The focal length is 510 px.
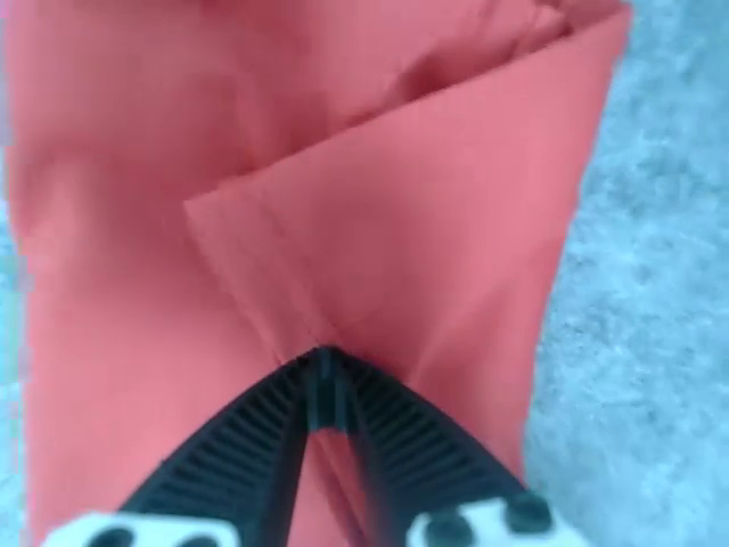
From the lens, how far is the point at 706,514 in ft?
0.458

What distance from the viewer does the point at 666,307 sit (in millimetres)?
129

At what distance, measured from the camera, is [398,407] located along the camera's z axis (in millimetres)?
106

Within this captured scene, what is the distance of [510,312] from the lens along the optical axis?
12.5cm

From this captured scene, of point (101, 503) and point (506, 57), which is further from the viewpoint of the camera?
point (101, 503)

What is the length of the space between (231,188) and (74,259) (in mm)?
45

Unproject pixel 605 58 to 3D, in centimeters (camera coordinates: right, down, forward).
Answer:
(5.3, -4.7, 11.4)

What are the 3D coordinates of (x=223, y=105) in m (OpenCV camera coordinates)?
(-0.034, -0.041, 0.126)

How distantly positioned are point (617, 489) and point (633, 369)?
3.5 centimetres

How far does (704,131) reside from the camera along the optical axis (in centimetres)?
11.9

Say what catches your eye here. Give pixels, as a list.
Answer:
- red shirt [433, 228]

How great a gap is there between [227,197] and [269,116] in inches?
0.89

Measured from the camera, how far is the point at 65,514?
14.9 cm

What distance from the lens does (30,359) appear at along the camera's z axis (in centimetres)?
14.3

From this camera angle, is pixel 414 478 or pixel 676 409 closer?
pixel 414 478

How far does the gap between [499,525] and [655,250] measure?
0.277 ft

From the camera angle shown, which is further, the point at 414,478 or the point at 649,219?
the point at 649,219

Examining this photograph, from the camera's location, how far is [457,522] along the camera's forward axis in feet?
0.244
